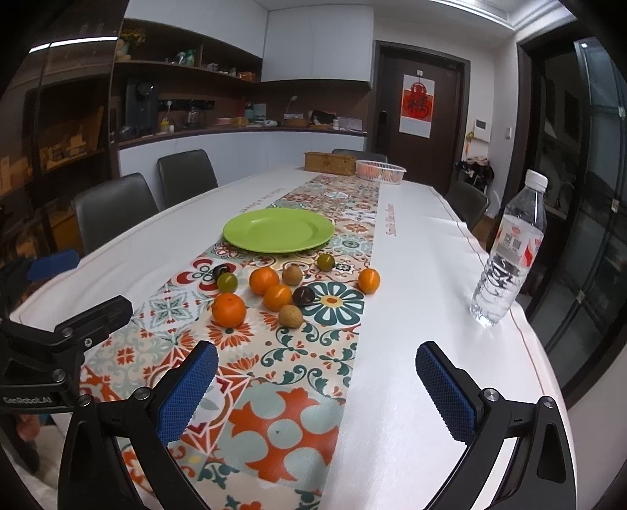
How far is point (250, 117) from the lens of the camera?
84.43 inches

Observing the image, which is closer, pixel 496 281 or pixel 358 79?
pixel 496 281

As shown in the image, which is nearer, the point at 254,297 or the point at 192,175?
the point at 254,297

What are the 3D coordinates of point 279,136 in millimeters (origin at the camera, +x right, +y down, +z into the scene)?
(-356, -1255, 2004)

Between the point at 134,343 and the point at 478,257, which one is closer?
the point at 134,343

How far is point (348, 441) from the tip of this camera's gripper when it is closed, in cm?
11.3

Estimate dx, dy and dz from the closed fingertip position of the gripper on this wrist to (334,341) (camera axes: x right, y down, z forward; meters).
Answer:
(0.018, 0.042, 0.131)

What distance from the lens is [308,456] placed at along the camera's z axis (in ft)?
0.489

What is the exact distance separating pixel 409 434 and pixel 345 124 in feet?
7.892

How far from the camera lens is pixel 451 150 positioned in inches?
80.29

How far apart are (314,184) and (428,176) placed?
191.7cm

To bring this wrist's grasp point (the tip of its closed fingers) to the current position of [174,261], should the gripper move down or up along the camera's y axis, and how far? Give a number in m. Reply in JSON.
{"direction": "up", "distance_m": 0.053}

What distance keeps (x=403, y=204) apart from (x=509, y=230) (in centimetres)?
56.5

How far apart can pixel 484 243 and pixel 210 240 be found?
2.213 metres

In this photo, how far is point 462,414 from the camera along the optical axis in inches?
2.43

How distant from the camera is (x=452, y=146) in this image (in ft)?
6.606

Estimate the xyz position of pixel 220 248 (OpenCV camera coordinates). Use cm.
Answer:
(-18.0, -4.0, 42.3)

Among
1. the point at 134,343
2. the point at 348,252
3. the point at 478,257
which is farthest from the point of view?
the point at 478,257

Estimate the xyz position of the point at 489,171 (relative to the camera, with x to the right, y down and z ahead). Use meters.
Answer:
(1.564, -0.893, 1.647)

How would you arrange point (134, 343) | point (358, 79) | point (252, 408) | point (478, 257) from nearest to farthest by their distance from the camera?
point (252, 408) → point (134, 343) → point (478, 257) → point (358, 79)

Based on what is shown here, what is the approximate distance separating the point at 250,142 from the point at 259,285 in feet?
6.152

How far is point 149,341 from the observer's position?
0.226 m

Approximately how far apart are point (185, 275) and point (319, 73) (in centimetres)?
215.4

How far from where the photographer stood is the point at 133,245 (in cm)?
42.1

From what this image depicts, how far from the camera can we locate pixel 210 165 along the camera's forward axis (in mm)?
1238

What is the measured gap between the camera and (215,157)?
4.591 feet

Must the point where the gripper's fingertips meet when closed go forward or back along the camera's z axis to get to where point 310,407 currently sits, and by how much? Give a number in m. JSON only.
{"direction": "forward", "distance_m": 0.060}
